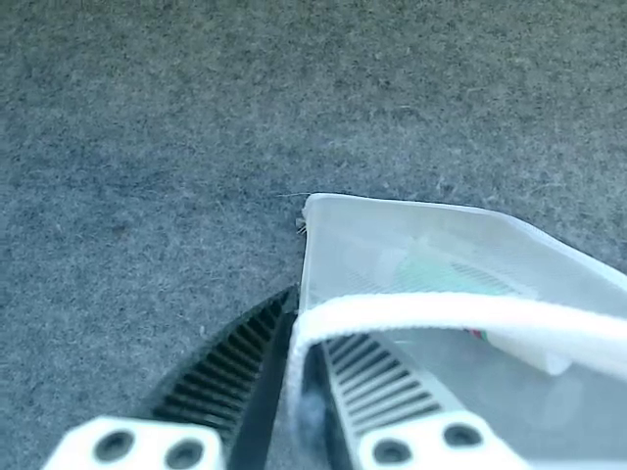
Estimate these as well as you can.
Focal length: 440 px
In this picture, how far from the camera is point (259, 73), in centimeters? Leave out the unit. 30.9
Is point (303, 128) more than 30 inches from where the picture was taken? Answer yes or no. No.
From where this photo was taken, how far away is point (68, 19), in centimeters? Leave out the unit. 32.1
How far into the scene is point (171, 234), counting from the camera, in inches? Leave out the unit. 11.3
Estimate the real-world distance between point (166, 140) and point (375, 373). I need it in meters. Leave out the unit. 0.252
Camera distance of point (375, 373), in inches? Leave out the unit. 3.8
